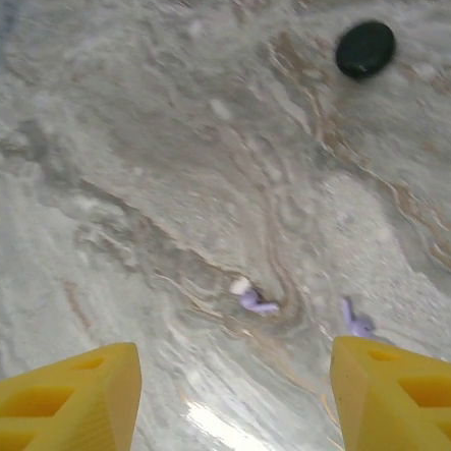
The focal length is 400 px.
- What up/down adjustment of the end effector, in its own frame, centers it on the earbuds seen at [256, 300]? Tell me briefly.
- You'd move 14.3 centimeters down.
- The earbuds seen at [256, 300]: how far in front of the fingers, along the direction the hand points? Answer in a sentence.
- Projected onto the approach axis, the distance from the fingertips to the earbuds seen at [256, 300] comes to 20.1 centimeters.
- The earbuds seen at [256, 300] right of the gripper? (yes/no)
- Yes.
